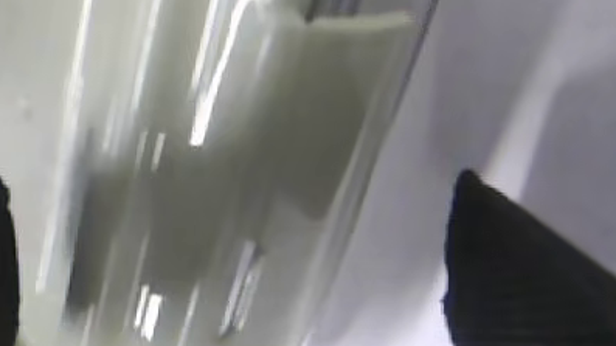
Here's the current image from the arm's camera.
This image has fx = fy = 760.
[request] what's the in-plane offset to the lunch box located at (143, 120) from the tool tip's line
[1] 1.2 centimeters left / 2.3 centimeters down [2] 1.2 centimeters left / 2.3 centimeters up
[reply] [2]
